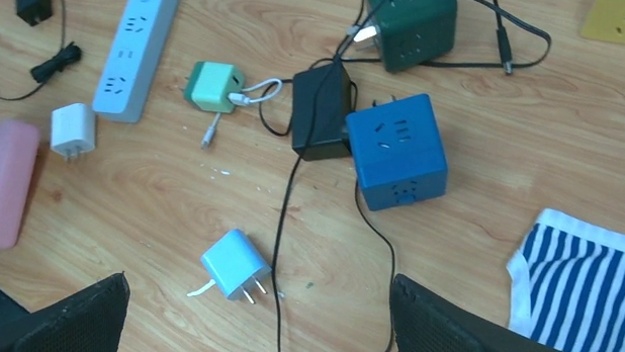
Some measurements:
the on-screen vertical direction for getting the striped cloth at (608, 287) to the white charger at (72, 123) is up
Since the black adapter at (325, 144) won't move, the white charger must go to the right in the image to meet it.
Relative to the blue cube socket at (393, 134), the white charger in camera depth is farther.
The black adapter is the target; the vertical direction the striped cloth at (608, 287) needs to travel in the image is up.
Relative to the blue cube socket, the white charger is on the left in the image.
